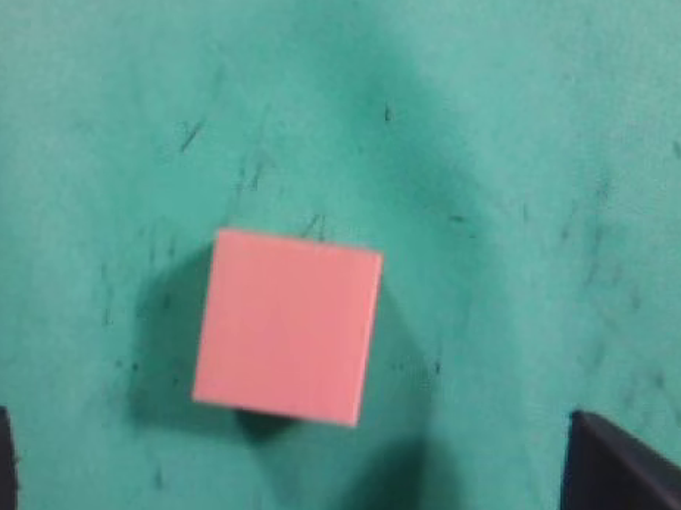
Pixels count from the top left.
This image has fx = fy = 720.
Query: What distance is the spot at x=25, y=441 from the camera at (cm)? A rough figure will do. Answer in a sentence.
Result: From where the picture was taken, the spot at x=25, y=441 is about 16 cm away.
Query: Estimate the true distance between the spot at x=637, y=450 and the spot at x=25, y=441. Report lengths in cm. A rough figure will do. Answer in a sentence.
Result: Measured in 3D, the distance from the spot at x=637, y=450 to the spot at x=25, y=441 is 13 cm.
Query: From the camera, how far is the spot at x=668, y=473 (cm)? A rough figure will do. Answer in a sentence.
Result: The camera sees the spot at x=668, y=473 at a depth of 10 cm.
Query: Estimate how far from the lens the spot at x=637, y=450 is. Report lengths in cm. A rough figure will do. Answer in a sentence.
Result: Relative to the camera, the spot at x=637, y=450 sits at a depth of 11 cm.
Query: Please tell me the depth of the spot at x=640, y=494 as seen from the camera. Report lengths in cm. A rough figure will do. Answer in a sentence.
Result: In this image, the depth of the spot at x=640, y=494 is roughly 10 cm.
Query: What distance separates the spot at x=606, y=465 from the camera (cm)? A rough figure will do. Answer in a sentence.
Result: Seen from the camera, the spot at x=606, y=465 lies at a depth of 11 cm.
